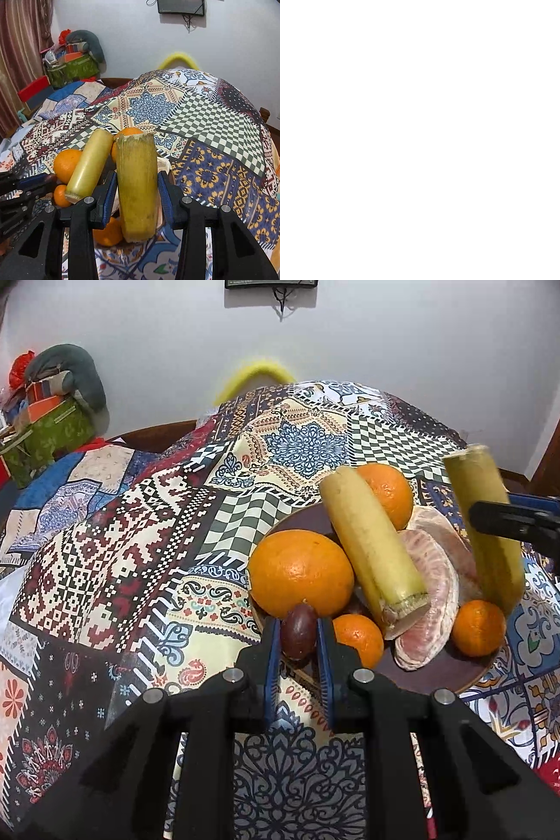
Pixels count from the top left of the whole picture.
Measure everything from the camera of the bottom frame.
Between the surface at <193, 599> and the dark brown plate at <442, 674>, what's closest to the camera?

The dark brown plate at <442, 674>.

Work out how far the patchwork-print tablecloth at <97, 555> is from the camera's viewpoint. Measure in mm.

192 mm.

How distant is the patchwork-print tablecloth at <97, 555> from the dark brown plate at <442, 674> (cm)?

27.1 cm.

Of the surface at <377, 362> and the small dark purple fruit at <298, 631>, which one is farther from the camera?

The surface at <377, 362>.

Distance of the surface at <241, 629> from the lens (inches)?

6.1 in.

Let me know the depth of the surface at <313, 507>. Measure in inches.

8.9 in.

